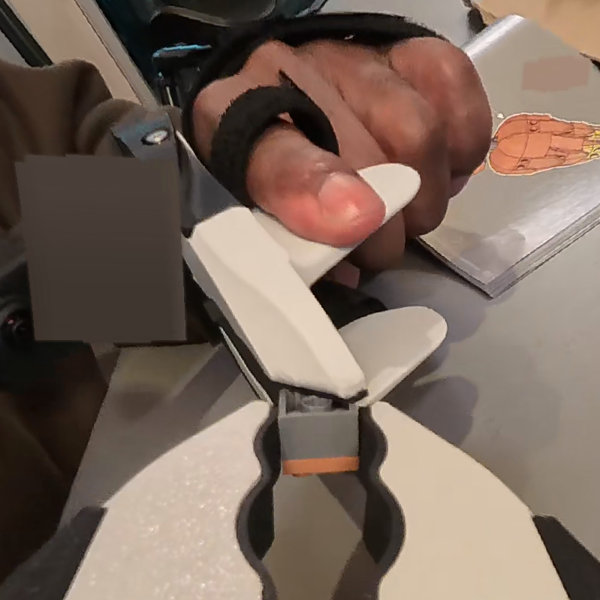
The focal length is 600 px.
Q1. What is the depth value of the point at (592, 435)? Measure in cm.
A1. Approx. 19.0 cm.

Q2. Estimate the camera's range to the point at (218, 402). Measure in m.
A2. Approx. 0.303 m.

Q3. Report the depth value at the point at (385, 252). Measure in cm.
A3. Approx. 21.0 cm.

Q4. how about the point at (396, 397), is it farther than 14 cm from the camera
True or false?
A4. True.

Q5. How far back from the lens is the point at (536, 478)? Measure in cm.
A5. Approx. 18.7 cm.

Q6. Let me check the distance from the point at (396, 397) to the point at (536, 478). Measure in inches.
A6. Approx. 2.9 in.

